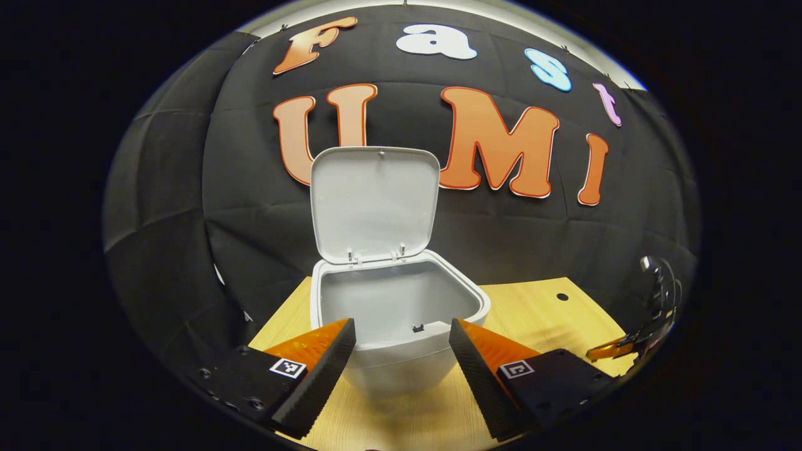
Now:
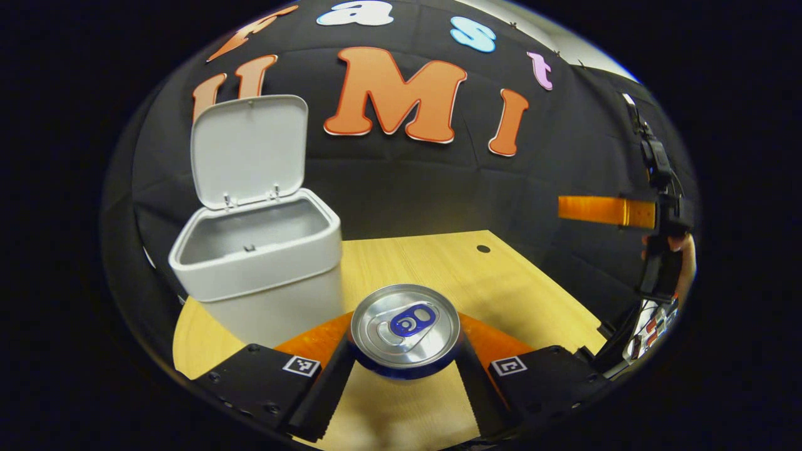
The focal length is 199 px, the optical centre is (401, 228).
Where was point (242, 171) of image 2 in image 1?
[366, 227]
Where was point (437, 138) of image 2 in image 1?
[537, 193]
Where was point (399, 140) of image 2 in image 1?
[502, 195]
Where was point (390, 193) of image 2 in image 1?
[490, 246]
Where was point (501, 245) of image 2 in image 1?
[578, 293]
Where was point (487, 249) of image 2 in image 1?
[566, 297]
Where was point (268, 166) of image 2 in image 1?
[396, 224]
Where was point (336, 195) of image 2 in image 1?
[440, 245]
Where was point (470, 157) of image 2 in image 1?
[561, 210]
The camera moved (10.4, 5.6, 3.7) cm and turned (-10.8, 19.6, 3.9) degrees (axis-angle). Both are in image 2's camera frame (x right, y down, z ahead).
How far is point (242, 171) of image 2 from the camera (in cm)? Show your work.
Same point in image 1: (366, 227)
Lens distortion: too large to triangulate
Depth ~ 23.8 cm
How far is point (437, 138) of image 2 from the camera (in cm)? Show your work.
Same point in image 1: (537, 193)
Lens distortion: too large to triangulate
Depth ~ 51.1 cm
